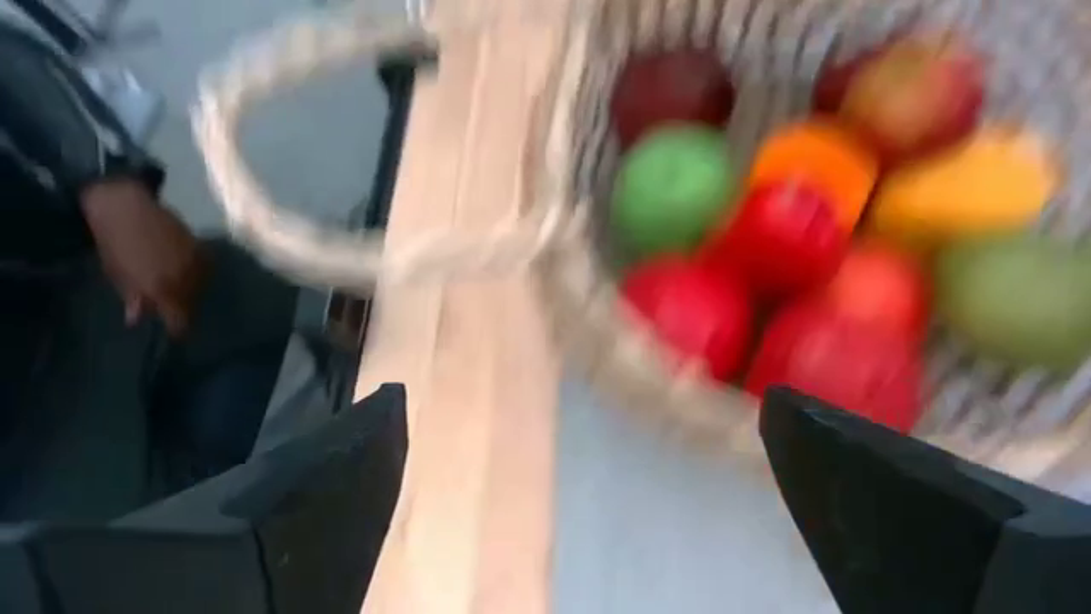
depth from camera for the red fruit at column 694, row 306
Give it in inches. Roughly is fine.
10 inches
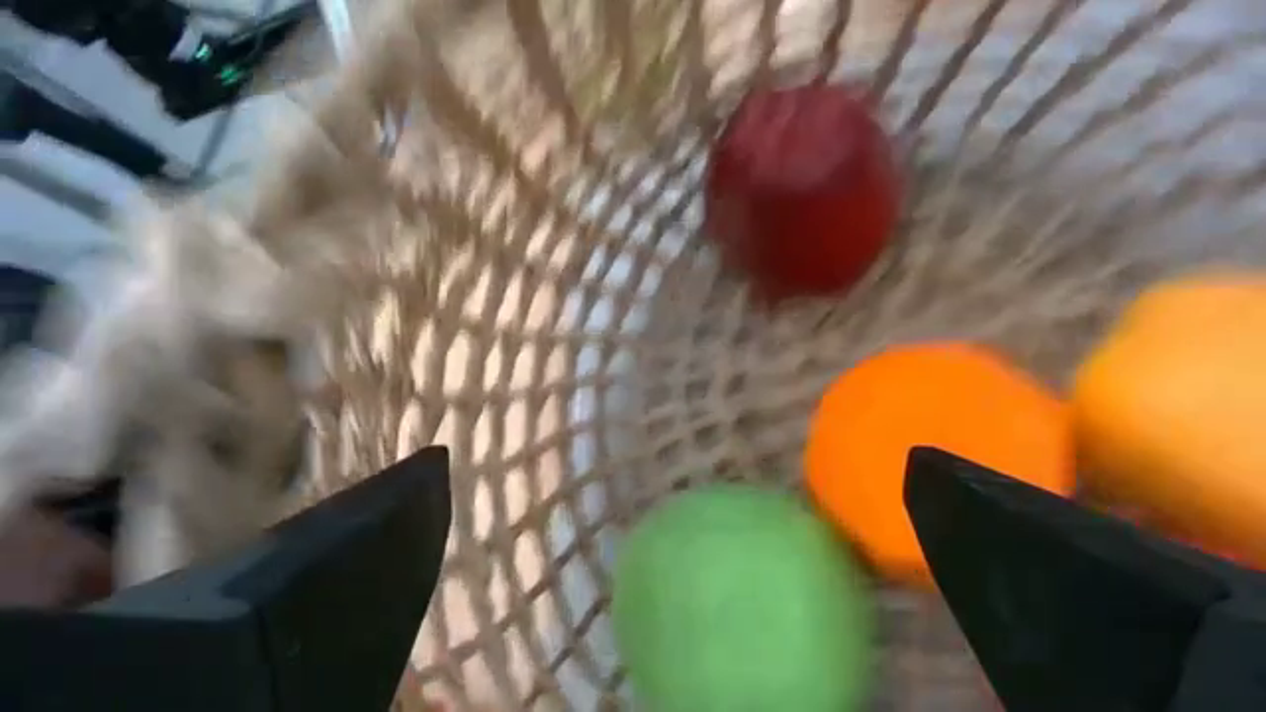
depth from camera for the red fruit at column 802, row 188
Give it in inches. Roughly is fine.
8 inches
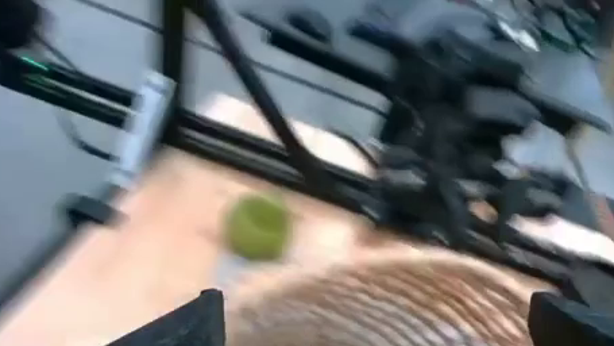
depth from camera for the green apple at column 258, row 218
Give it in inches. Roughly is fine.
19 inches
